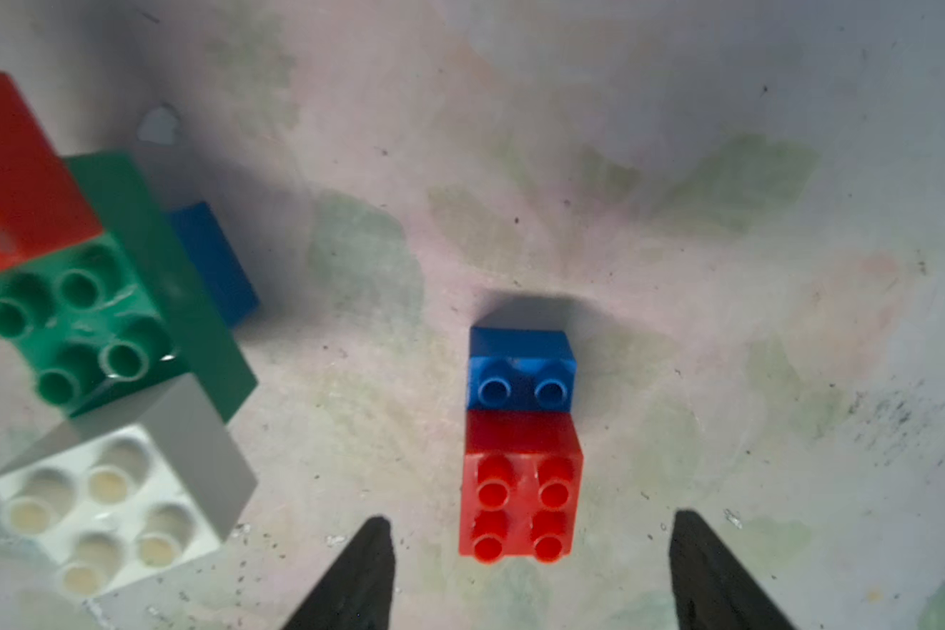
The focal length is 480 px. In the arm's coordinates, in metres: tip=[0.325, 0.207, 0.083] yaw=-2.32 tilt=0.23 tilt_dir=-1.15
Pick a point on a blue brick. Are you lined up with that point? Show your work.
Blue brick: pixel (521, 372)
Spot straight below the gripper: (505, 395)
Gap right in the image ≈ 0.005 m
Gap up in the image ≈ 0.005 m
Image right, in the arm's axes = (cos(yaw), sin(yaw)) = (cos(-2.32), sin(-2.32)) = (-0.681, -0.732)
Image up, in the arm's axes = (-sin(yaw), cos(yaw)) = (0.732, -0.681)
Move = gap right × image right + gap up × image up = 0.005 × (-0.681, -0.732) + 0.005 × (0.732, -0.681) = (0.000, -0.007) m
New position = tip + move = (0.325, 0.207) + (0.000, -0.007) = (0.325, 0.200) m
Length of the move = √(0.000² + (-0.007)²) = 0.007 m
Lined up (within 0.02 m)? 0.007 < 0.02, so yes
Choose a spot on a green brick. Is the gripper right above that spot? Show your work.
Green brick: pixel (106, 316)
Spot straight below the gripper: (505, 395)
Gap right in the image ≈ -0.089 m
Gap up in the image ≈ 0.032 m
Image right, in the arm's axes = (cos(yaw), sin(yaw)) = (cos(-2.32), sin(-2.32)) = (-0.681, -0.732)
Image up, in the arm's axes = (-sin(yaw), cos(yaw)) = (0.732, -0.681)
Move = gap right × image right + gap up × image up = -0.089 × (-0.681, -0.732) + 0.032 × (0.732, -0.681) = (0.084, 0.043) m
New position = tip + move = (0.325, 0.207) + (0.084, 0.043) = (0.409, 0.250) m
Length of the move = √(0.084² + 0.043²) = 0.094 m
Lined up (within 0.02 m)? 0.094 ≥ 0.02, so no
